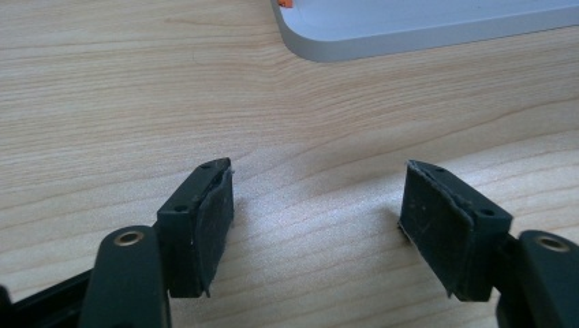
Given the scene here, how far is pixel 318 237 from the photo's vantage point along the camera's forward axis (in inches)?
4.09

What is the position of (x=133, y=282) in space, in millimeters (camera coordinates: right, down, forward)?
(-28, 21, 52)

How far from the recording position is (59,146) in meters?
0.122

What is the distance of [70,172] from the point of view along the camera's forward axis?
116 mm

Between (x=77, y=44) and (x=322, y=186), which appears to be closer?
(x=322, y=186)

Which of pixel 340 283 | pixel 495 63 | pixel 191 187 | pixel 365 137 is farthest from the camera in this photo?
pixel 495 63

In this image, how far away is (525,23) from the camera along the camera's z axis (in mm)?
155

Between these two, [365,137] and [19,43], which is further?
[19,43]

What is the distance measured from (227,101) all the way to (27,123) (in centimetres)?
8.6

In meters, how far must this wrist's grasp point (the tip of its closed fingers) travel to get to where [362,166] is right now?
0.021

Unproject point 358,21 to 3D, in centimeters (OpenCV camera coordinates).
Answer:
(3.5, -7.3, 15.0)

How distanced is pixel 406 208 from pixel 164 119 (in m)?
0.104

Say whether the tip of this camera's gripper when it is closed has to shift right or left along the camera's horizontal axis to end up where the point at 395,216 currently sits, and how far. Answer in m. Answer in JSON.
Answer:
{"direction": "right", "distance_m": 0.029}

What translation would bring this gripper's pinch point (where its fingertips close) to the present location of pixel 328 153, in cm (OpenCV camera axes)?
(0.6, -1.2, 0.8)

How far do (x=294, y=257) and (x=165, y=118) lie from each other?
8.1 cm

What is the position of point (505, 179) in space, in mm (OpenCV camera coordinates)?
(85, 6, 115)

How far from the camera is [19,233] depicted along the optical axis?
0.104 meters

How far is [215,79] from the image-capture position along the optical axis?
0.462 feet

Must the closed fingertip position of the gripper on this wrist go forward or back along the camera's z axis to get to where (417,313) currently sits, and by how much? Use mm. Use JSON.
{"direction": "back", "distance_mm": 22}

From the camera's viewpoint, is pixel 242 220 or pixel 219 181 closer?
pixel 219 181

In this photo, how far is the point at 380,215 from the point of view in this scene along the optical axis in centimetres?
10.8

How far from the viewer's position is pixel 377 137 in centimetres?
12.5

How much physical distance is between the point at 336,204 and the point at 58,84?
14.0 cm

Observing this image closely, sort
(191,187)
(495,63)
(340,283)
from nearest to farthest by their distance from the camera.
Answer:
(191,187)
(340,283)
(495,63)

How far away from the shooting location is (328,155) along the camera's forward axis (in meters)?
0.121

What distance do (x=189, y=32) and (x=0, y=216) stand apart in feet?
0.378
